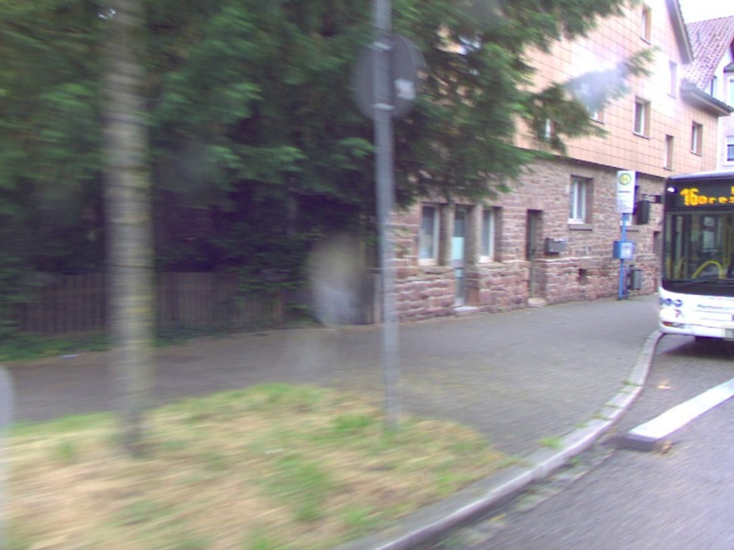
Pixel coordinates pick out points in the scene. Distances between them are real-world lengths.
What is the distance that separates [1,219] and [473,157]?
5.43m

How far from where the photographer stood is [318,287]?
10.4 m

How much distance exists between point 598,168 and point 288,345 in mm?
13668

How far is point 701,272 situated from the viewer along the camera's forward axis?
1215 centimetres

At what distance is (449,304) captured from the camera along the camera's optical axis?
44.3 ft

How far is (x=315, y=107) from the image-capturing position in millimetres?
8218

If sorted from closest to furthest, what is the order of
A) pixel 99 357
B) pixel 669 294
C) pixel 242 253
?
pixel 99 357
pixel 242 253
pixel 669 294

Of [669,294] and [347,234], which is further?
[669,294]

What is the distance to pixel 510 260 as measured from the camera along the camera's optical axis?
1549 cm

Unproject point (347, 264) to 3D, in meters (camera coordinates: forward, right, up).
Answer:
(12.24, -0.38, 0.18)

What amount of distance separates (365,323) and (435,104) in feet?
16.2

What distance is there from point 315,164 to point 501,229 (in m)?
9.06

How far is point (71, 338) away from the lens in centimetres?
709

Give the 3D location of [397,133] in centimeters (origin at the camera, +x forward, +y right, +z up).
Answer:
(830, 35, 165)

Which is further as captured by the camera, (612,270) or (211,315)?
(612,270)

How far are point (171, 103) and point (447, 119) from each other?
316 cm

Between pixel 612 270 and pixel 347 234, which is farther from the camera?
pixel 612 270

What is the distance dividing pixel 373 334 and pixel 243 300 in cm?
200

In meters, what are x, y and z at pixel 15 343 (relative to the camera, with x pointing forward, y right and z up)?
(6.50, -3.61, -0.70)

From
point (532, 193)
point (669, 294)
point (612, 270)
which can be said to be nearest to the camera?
point (669, 294)

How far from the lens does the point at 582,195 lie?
19939 millimetres

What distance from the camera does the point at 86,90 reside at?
6.02 m

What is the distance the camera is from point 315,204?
1060 cm
